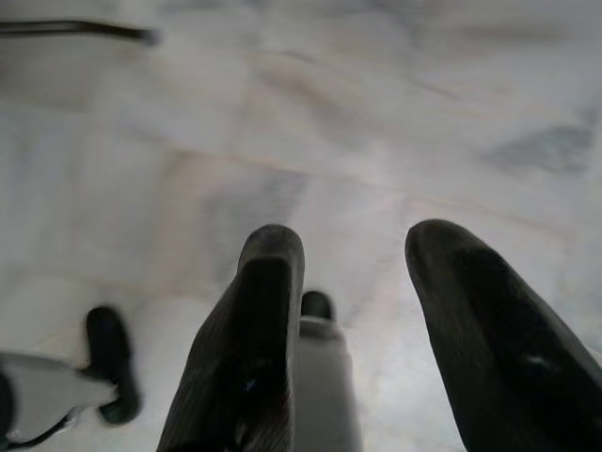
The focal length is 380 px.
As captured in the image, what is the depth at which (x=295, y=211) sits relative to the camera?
652mm

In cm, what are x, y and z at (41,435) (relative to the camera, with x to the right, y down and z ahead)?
(-27.1, 22.0, 39.9)

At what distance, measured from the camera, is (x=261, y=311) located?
0.062 m

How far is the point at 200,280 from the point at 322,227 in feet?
0.734

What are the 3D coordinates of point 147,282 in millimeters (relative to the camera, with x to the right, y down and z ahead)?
(-262, 99, 646)

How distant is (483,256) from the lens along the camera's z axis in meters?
0.077

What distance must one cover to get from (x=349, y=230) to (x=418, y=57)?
1.104ft

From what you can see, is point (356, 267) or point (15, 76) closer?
point (356, 267)

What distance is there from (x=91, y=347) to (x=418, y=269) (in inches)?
26.19

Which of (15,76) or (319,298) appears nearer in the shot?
(319,298)

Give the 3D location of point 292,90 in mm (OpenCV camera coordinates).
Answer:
(-17, -232, 667)

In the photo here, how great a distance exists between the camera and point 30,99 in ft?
2.808

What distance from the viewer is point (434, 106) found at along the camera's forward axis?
667 millimetres

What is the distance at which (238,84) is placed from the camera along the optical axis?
0.677 meters

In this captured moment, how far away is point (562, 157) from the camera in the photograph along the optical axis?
0.651m

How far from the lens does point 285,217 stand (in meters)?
0.651

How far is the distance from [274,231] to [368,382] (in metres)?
0.613

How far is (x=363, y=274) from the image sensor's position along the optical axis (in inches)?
25.40

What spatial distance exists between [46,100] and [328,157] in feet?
2.191

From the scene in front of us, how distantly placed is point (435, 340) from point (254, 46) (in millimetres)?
703

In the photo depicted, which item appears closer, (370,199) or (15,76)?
(370,199)
